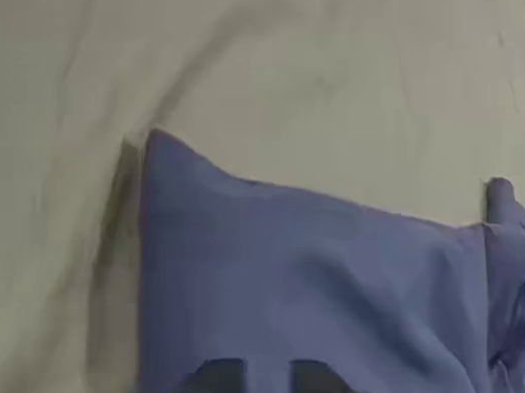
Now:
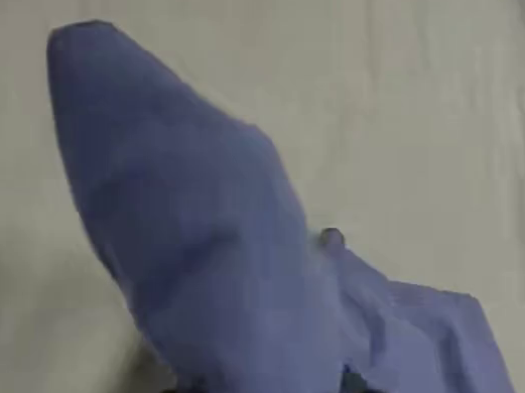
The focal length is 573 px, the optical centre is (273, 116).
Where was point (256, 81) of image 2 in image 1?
out of view
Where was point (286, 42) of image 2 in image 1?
out of view
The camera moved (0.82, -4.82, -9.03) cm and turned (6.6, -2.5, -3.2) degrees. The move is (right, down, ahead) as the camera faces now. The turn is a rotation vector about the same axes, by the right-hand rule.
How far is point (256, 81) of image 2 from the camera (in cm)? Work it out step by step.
Match in image 1: out of view, so can't triangulate
Depth by eye ≈ 38.1 cm
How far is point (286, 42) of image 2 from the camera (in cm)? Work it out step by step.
Match in image 1: out of view, so can't triangulate
Depth by eye ≈ 42.3 cm
